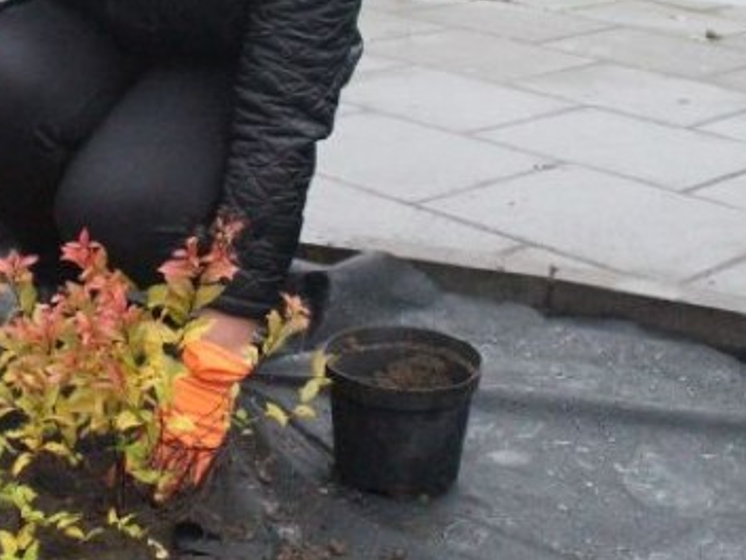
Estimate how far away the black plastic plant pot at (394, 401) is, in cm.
268.6
